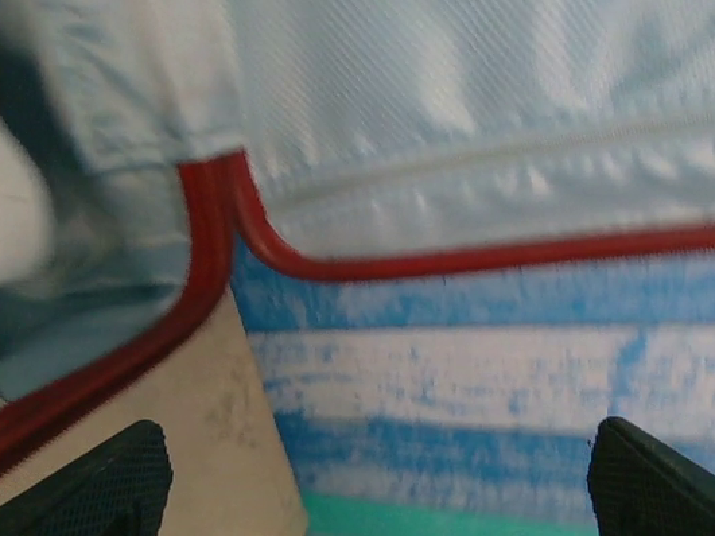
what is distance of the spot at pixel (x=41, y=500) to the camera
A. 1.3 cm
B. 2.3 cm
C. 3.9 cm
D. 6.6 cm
D
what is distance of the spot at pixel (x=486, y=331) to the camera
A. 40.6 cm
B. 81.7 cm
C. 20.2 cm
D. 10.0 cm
A
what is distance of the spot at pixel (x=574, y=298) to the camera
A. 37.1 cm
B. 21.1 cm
A
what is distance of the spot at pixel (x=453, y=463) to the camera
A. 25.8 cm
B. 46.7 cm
B
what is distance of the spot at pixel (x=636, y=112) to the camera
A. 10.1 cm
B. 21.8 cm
B
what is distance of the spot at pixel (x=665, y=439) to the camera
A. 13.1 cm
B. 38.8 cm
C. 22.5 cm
B
